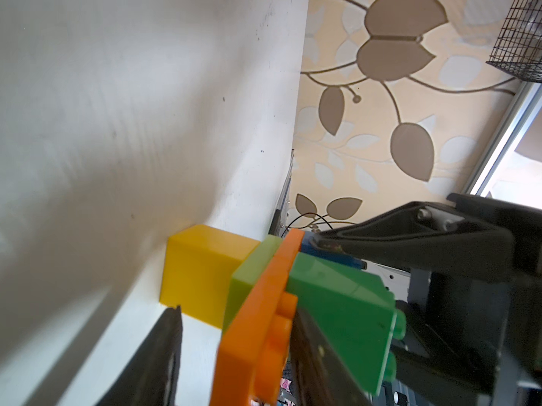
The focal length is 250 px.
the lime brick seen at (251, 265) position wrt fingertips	right: 6 millimeters, up: 7 millimeters, forward: 19 millimeters
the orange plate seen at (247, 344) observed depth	69 millimeters
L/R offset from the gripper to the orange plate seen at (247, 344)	right: 3 millimeters
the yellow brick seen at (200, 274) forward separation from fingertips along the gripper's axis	23 millimeters
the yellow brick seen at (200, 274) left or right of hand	left
